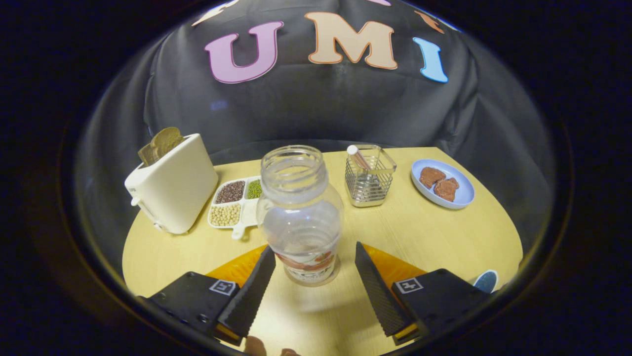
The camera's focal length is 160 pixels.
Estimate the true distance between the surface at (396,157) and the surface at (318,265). About 46.5 centimeters apart.
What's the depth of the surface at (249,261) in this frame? Roughly 10.2 centimeters.
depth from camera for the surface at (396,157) Roughly 47.3 centimeters from the viewpoint.
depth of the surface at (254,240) That's 23.4 centimeters.
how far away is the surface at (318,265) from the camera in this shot It's about 12.0 centimeters away.
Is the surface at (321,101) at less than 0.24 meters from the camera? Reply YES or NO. NO.
